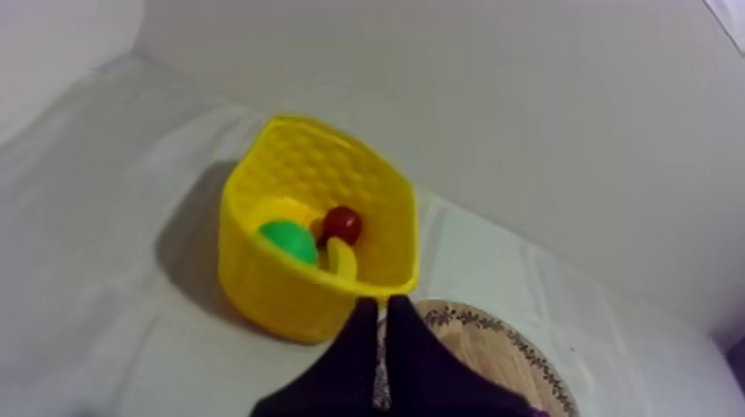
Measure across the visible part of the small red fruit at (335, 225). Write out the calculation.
True span ≈ 4.7 cm
Edge pixels: (322, 227), (361, 224)
Apparent span = √((361 − 322)² + (227 − 224)²) = 39 px
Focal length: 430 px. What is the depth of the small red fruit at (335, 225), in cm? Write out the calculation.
Depth = focal length × true span / apparent span = 430 × 4.7 / 39 = 51.8 cm
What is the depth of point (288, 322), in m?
0.360
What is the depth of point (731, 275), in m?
0.787
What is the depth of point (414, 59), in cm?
60.1
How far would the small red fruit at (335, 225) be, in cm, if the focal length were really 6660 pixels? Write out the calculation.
Depth = focal length × true span / apparent span = 6660 × 4.7 / 39 = 802.6 cm
